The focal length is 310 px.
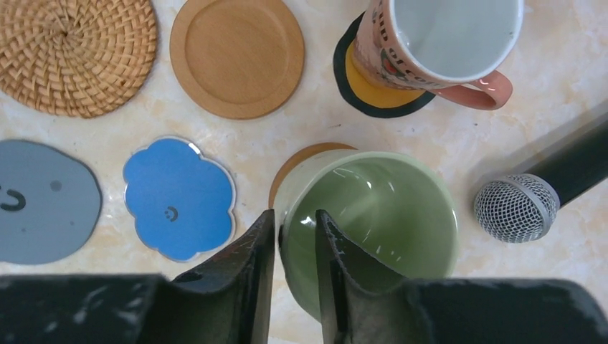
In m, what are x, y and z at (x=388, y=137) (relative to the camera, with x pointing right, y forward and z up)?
(0.065, 0.238, 0.028)

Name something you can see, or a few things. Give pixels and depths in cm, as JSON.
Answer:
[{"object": "pale green cup", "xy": [401, 215], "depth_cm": 18.1}, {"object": "black-and-orange coaster", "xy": [373, 93], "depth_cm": 23.1}]

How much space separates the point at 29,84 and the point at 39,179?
6.1cm

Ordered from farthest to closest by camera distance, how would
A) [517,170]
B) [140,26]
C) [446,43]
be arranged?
[517,170], [140,26], [446,43]

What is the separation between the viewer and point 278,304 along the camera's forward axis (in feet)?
0.782

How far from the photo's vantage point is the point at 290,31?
0.697 ft

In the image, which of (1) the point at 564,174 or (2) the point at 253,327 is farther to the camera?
(1) the point at 564,174

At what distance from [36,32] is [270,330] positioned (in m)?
0.256

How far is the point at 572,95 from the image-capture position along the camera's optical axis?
10.26 inches

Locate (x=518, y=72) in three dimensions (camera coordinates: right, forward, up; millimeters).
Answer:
(175, 250, 83)

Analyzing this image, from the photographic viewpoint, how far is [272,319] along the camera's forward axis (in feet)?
0.784

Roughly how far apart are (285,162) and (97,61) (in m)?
0.138

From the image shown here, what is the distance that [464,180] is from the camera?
25.3 centimetres

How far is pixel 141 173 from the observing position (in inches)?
8.33

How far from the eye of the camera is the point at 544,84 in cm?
25.5

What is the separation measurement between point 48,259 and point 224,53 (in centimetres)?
18.4

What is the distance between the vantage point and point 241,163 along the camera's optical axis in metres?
0.223
